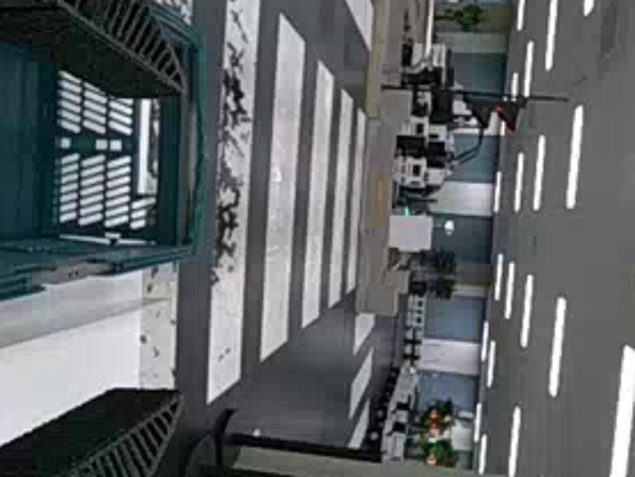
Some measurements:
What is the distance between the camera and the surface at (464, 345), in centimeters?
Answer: Roughly 1498.4 centimeters.
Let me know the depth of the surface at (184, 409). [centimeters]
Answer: Close to 240.5 centimeters.
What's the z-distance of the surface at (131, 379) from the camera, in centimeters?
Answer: Maybe 66.7 centimeters.
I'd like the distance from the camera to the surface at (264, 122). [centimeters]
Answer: The surface at (264, 122) sits about 305.8 centimeters away.
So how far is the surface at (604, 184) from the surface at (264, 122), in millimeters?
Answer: Close to 3677 millimeters.
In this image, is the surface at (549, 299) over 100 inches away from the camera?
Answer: Yes
